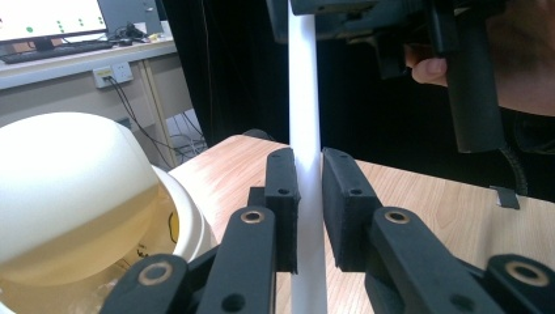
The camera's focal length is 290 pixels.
### Give me the depth of point column 111, row 141. Measure in centimeters. Leave out the unit.
18.1

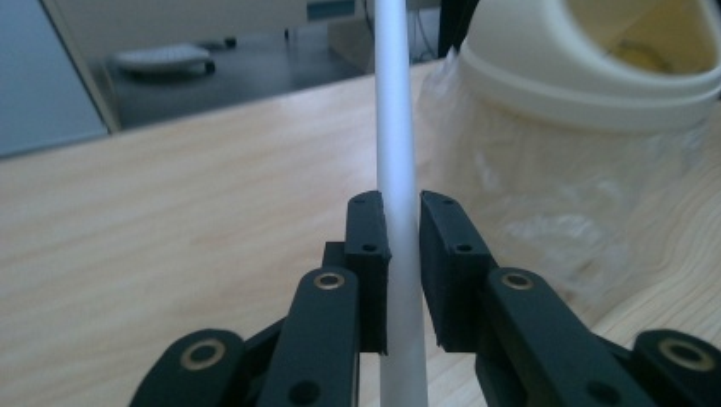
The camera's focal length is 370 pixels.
### Give me the depth of point column 270, row 348. Measure in centimeters. Leave out the unit.
6.7

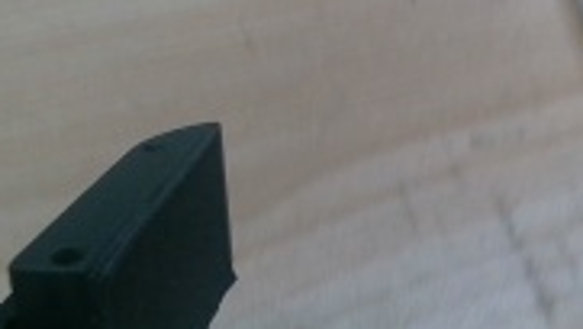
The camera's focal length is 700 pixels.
### Give me the depth of point column 452, row 259. Measure in centimeters. Leave out the unit.
14.0

